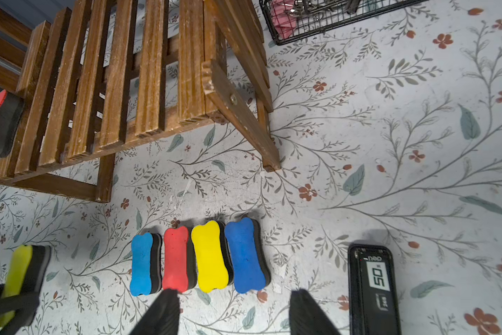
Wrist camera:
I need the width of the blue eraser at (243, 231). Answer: 3.5 cm
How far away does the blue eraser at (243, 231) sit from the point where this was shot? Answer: 26.5 cm
